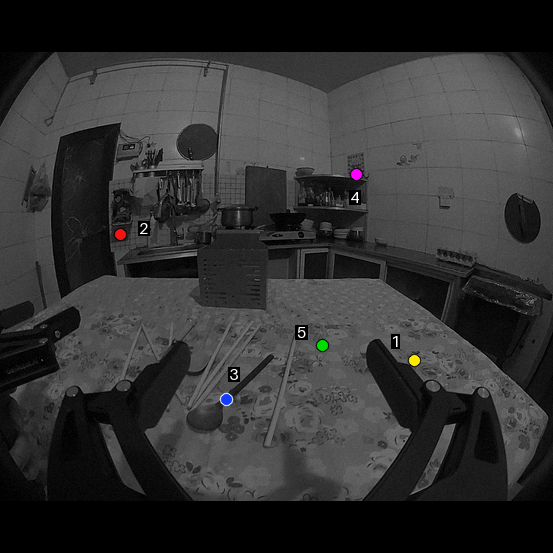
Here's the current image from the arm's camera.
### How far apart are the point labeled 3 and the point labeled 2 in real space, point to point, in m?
~1.758 meters

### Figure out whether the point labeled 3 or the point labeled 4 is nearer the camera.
the point labeled 3

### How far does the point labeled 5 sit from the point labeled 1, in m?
~0.159 meters

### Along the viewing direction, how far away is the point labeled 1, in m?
~0.272 meters

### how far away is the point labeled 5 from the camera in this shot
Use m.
~0.329 meters

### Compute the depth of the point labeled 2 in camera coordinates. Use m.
~1.365 meters

